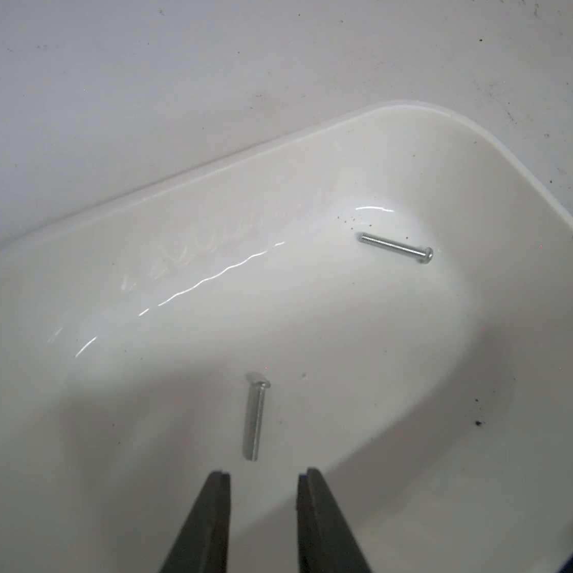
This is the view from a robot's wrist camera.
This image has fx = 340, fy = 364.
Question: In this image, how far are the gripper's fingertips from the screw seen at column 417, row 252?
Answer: 16.4 centimeters

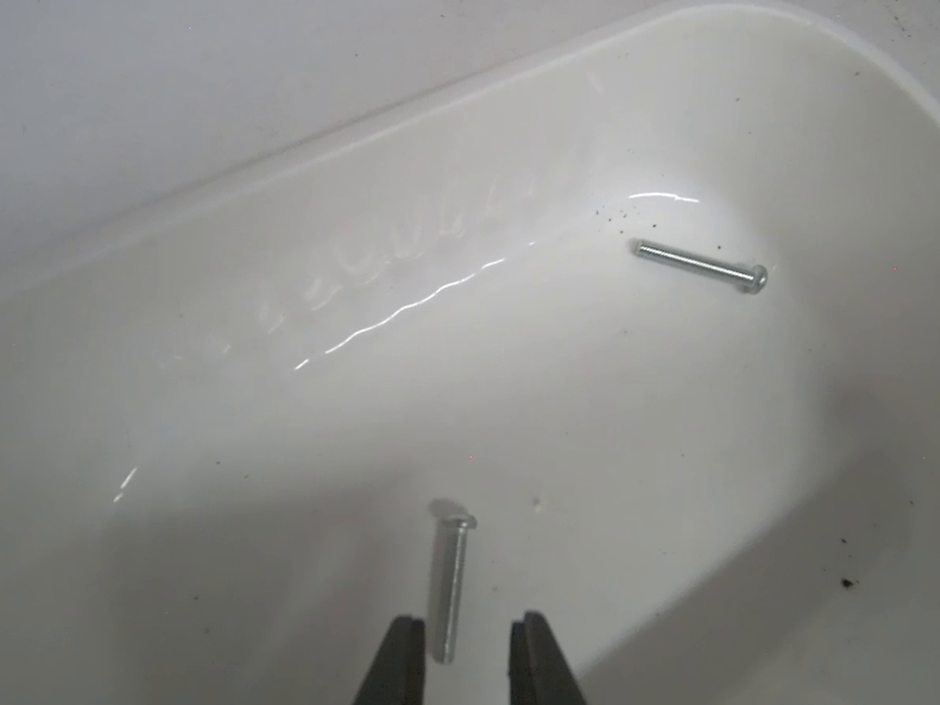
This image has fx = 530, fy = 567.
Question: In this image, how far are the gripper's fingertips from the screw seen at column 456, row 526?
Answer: 5.4 centimeters

